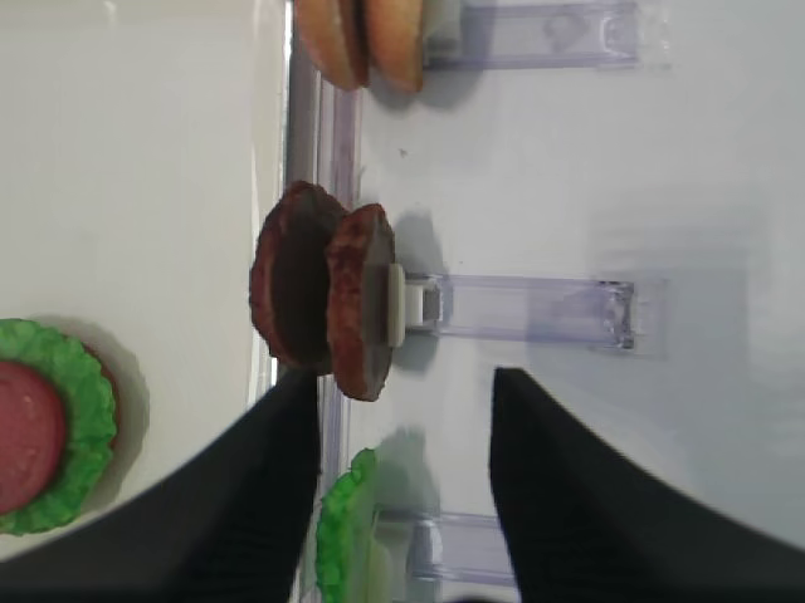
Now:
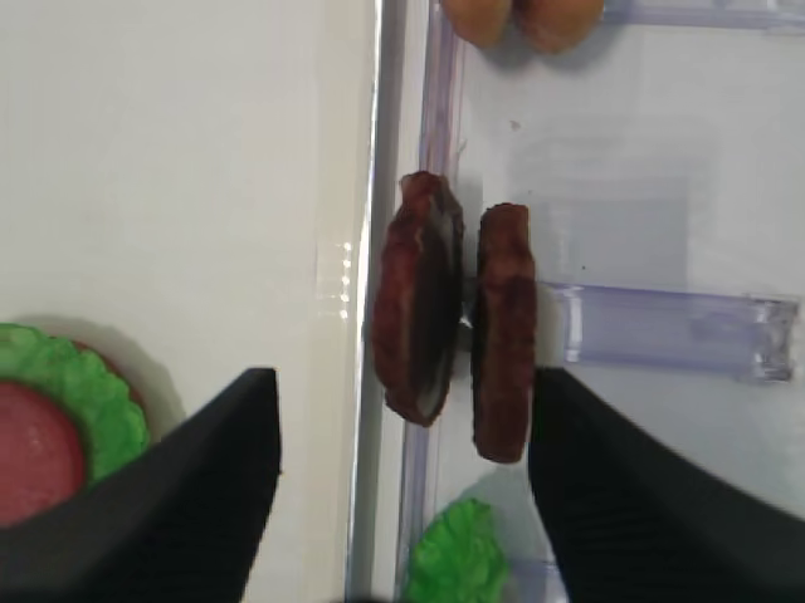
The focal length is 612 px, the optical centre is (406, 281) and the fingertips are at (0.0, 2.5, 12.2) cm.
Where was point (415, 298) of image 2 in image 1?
[274, 263]
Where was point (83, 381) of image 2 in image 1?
[67, 361]
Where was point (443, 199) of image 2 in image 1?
[317, 201]
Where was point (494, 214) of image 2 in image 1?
[357, 210]
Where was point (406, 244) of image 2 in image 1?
[273, 227]
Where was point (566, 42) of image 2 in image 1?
[406, 83]
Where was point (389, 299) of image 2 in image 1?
[258, 266]
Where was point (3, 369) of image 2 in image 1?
[7, 353]
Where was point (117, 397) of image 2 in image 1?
[91, 373]
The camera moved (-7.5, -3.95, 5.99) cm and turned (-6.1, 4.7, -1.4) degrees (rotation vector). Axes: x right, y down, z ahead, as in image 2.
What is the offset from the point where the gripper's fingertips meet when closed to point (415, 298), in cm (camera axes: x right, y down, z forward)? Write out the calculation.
Match in image 1: (274, 263)
Lens distortion: small
Without the rotation = (274, 263) rotated by (6.1, -4.7, 1.4) degrees = (220, 192)
Shift in x = 220 - 415 = -195 px
Pixels from centre = 220 - 406 = -186 px
Depth = (focal length * move right - pixels from centre * move ahead) / shift = (612 * (-7.5) - (-186) * 5.99) / (-195) = (-4590 - (-1114.14)) / (-195) = -3475.86 / (-195) = 17.8 cm
Right of the camera = (x - centre x) * depth / focal length = (415 - 406) * 17.8 / 612 = 0.3 cm
Down from the camera = (y - centre y) * depth / focal length = (298 - 281) * 17.8 / 612 = 0.5 cm
Offset = (right, down, depth) - fingertips = (0.3, 0.5, 17.8) - (0.0, 2.5, 12.2) = (0.3, -2.0, 5.6) cm
Is that point where the fingertips would close? no
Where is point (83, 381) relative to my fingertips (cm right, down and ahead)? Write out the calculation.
Match in image 1: (67, 361)
Lens distortion: small
Without the rotation = (67, 361) rotated by (6.1, -4.7, 1.4) degrees = (0, 288)
Shift in y = 288 - 381 = -93 px
Pixels from centre = 288 - 281 = 7 px
Depth = (focal length * move down - pixels from centre * move ahead) / shift = (612 * (-3.95) - 7 * 5.99) / (-93) = (-2417.4 - 41.93) / (-93) = -2459.33 / (-93) = 26.4 cm
Right of the camera ~ -13.7 cm
Down from the camera ~ 4.3 cm
Offset = (right, down, depth) - fingertips = (-13.7, 4.3, 26.4) - (0.0, 2.5, 12.2) = (-13.7, 1.8, 14.2) cm
Is that point where the fingertips would close? no
